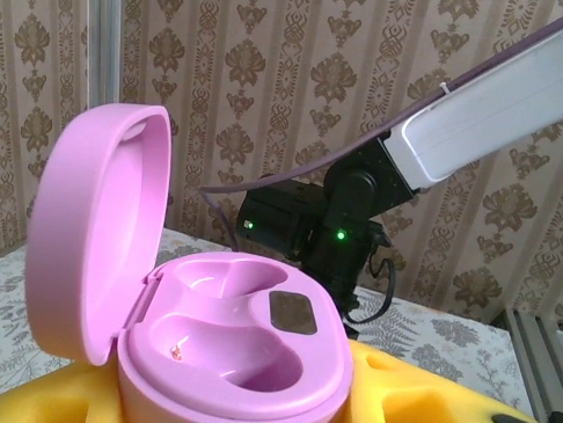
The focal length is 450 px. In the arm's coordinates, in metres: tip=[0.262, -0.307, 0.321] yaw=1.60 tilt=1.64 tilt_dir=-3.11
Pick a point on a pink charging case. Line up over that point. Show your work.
Pink charging case: at (228, 341)
Spot straight below the gripper: (232, 368)
Offset right in the image ≈ -0.002 m
Offset up in the image ≈ -0.008 m (measured in the arm's xy plane; from this camera angle, the point appears above the landing spot)
Image right, in the arm's axes = (cos(yaw), sin(yaw)) = (cos(1.60), sin(1.60)) = (-0.029, 1.000)
Image up, in the arm's axes = (-sin(yaw), cos(yaw)) = (-1.000, -0.029)
Move = offset right × image right + offset up × image up = -0.002 × (-0.029, 1.000) + (-0.008) × (-1.000, -0.029) = (0.008, -0.002) m
New position = tip + move = (0.262, -0.307) + (0.008, -0.002) = (0.270, -0.309) m
Length of the move = √(0.008² + (-0.002)²) = 0.008 m
Already lined up (within 0.02 m)? 0.008 < 0.02, so yes
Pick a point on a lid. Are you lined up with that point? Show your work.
Lid: at (66, 249)
Spot straight below the gripper: (232, 368)
Offset right in the image ≈ -0.027 m
Offset up in the image ≈ -0.020 m (measured in the arm's xy plane; from this camera angle, the point appears above the landing spot)
Image right, in the arm's axes = (cos(yaw), sin(yaw)) = (cos(1.60), sin(1.60)) = (-0.029, 1.000)
Image up, in the arm's axes = (-sin(yaw), cos(yaw)) = (-1.000, -0.029)
Move = offset right × image right + offset up × image up = -0.027 × (-0.029, 1.000) + (-0.020) × (-1.000, -0.029) = (0.021, -0.026) m
New position = tip + move = (0.262, -0.307) + (0.021, -0.026) = (0.283, -0.333) m
Length of the move = √(0.021² + (-0.026)²) = 0.033 m
Lined up (within 0.02 m)? 0.033 ≥ 0.02, so no
